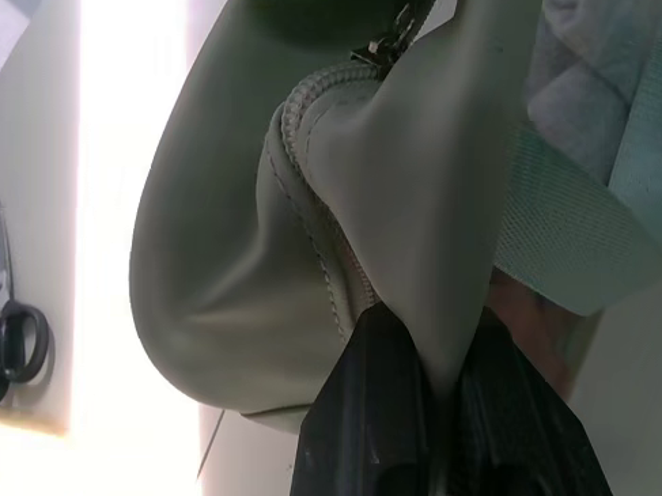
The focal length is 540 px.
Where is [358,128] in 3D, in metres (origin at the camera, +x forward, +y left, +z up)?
(0.080, -0.004, 0.018)

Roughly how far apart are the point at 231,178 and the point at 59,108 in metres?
0.398

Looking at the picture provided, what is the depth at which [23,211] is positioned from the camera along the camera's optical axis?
40.5cm

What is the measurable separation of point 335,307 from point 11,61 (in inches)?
20.80

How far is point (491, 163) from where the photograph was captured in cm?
6.6

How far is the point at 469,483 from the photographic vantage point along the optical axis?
0.206 feet

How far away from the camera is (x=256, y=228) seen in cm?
10.5

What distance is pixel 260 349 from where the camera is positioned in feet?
0.367

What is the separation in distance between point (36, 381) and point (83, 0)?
13.40 inches

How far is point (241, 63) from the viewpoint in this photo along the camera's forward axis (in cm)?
10.1

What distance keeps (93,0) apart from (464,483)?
0.534m

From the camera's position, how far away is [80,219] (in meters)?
0.372

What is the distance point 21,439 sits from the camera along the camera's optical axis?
0.276 metres

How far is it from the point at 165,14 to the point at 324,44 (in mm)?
377

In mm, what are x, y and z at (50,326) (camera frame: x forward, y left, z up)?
(343, 173, -49)

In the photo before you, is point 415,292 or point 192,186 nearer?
point 415,292

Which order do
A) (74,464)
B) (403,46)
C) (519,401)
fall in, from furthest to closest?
(74,464)
(403,46)
(519,401)

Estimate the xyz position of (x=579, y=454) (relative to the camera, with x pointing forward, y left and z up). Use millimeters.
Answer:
(59, -29, -24)

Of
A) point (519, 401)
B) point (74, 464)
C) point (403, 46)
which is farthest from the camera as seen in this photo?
point (74, 464)

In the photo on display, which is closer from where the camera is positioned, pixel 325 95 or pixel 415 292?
pixel 415 292

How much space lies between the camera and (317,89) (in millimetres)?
91

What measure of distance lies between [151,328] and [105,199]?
0.285 metres

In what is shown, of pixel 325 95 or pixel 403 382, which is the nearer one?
pixel 403 382
